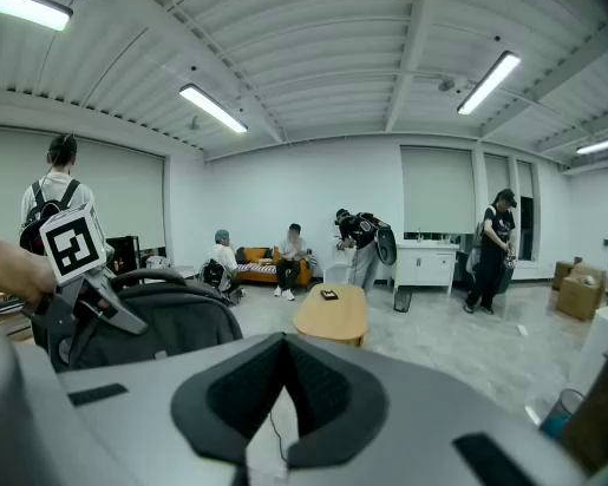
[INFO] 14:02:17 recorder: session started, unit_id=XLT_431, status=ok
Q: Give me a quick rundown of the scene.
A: It's a wide-angle view of a white room with strip lights, and several people are standing or sitting around with bags. There's an orange sofa against the back wall, a light wooden table in the middle and cardboard boxes on the right. A hand at the left holds a grey device with a black-and-white marker cube, next to a dark bag.
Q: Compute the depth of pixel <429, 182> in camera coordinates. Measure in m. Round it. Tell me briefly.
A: About 2.7 m from the camera.
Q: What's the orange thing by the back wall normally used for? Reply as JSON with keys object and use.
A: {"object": "sofa", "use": "sitting on"}
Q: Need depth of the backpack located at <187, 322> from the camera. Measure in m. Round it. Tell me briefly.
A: It's about 0.2 m away.
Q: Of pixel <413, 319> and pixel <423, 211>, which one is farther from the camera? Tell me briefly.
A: I'd go with pixel <423, 211>.
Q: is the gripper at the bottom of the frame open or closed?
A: Can't tell for sure from this view.
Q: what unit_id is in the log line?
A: XLT_431
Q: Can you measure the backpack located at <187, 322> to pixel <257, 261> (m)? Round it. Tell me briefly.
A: Around 2.9 m.
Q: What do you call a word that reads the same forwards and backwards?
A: It's called a palindrome.
